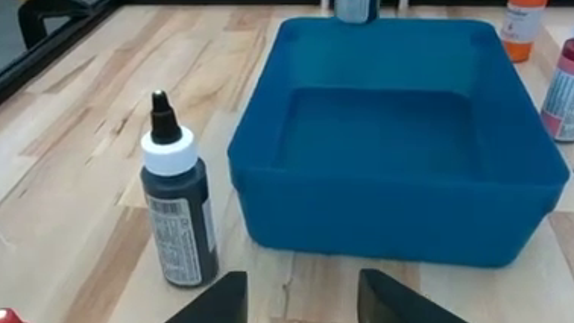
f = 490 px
point column 526, row 12 farther than point column 25, row 304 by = 24.2 cm
nearer of point column 73, row 61 and point column 374, row 279 = point column 374, row 279
point column 25, row 304 → point column 73, row 61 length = 38.2 cm
direct distance point column 374, row 279–point column 526, row 12 = 51.0 cm
nearer to lens (point column 412, row 31 / point column 93, row 0) = point column 412, row 31
